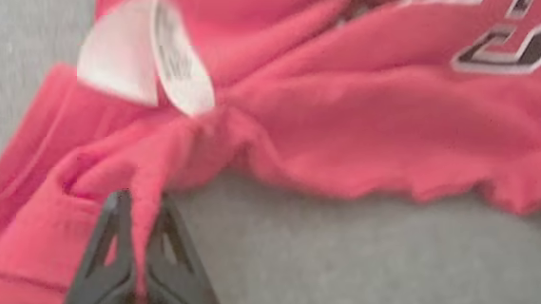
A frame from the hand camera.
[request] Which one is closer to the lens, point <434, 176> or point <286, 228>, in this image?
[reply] point <286, 228>
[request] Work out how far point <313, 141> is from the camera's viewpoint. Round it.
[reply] 0.18 m
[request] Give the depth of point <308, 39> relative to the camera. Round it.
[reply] 0.19 m
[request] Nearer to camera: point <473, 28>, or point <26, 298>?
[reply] point <26, 298>
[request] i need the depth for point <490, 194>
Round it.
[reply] 0.20 m
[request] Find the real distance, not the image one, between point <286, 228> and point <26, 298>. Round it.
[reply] 0.09 m
